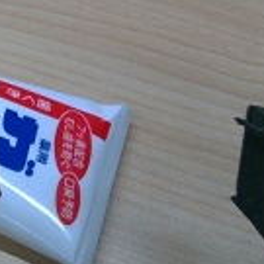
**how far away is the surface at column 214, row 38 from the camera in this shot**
7.5 inches.

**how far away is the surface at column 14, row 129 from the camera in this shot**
5.3 inches.

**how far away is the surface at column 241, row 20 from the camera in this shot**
7.8 inches.

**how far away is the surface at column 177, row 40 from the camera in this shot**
7.4 inches.

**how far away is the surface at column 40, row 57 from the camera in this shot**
7.0 inches.

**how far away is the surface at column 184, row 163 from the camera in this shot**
6.2 inches.

